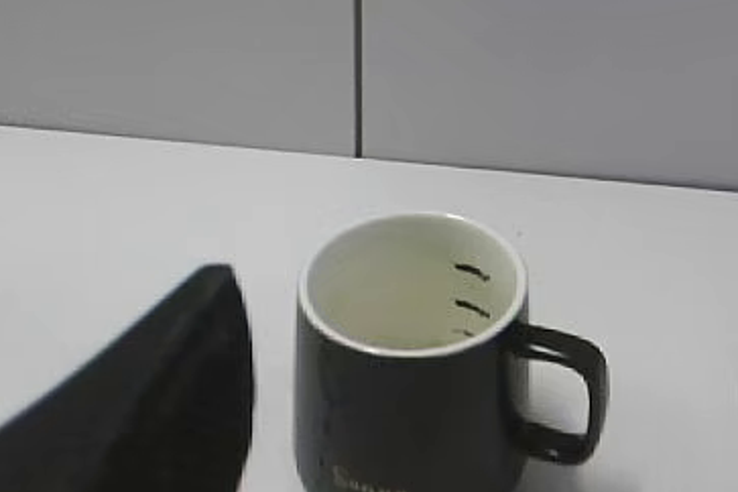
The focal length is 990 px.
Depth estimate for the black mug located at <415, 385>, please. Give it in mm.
318
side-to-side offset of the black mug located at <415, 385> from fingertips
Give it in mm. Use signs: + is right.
-27
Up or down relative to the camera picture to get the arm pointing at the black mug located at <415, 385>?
down
